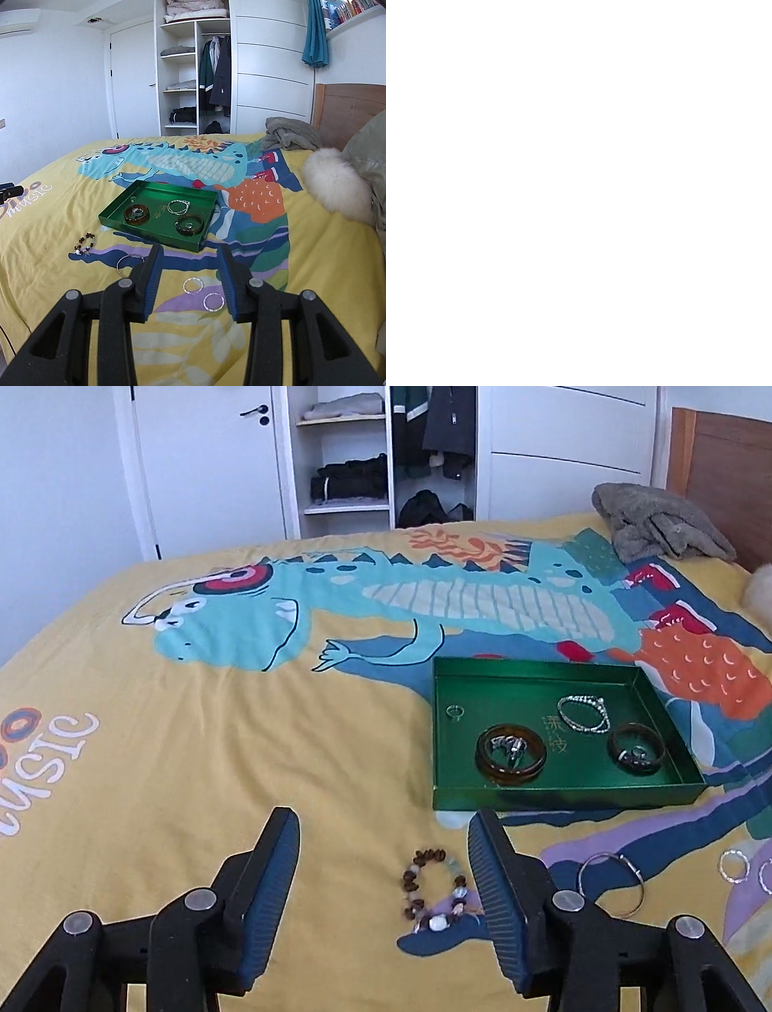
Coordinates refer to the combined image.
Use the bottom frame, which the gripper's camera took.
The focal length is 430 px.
Where along the depth axis is the grey cloth seen at (x=659, y=522), counting from the camera?
~744mm
From the camera, how far is the green tray seen at (x=569, y=789)?
~368mm
how much farther is the surface at (x=83, y=569) compared to the surface at (x=409, y=539)
~625mm
Say the depth of the surface at (x=543, y=916).
~73mm
Depth-wise, which is further back, the surface at (x=726, y=864) or the surface at (x=360, y=486)?
The surface at (x=360, y=486)
Assess if the surface at (x=285, y=440) is at a larger distance from the camera than the surface at (x=252, y=718). (Y/N)
Y
